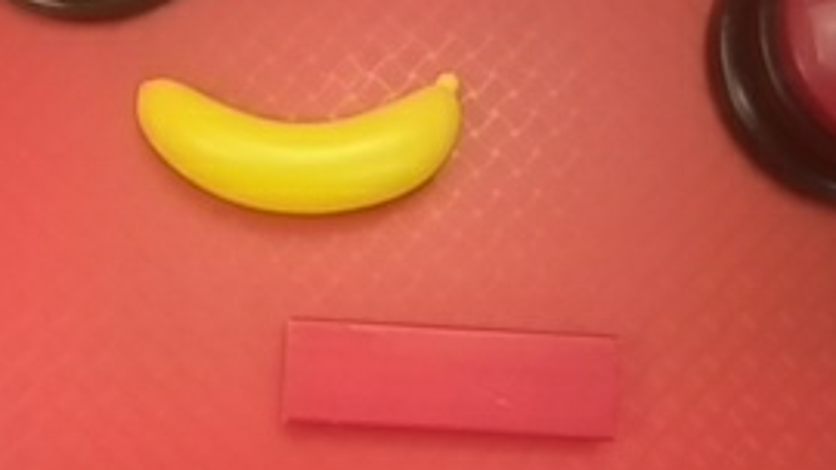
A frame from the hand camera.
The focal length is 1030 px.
Q1. If this photo were flipped top-to-bottom, which side of the small flat red block @ [450, 384] would the yellow toy banana be on: left or right? Return JSON.
A1. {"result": "left"}

Q2. A cursor meant for the small flat red block @ [450, 384] was placed on the yellow toy banana by mistake. Which direction, as seen in this photo, corrects it: left or right? Return JSON.
A2. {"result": "right"}

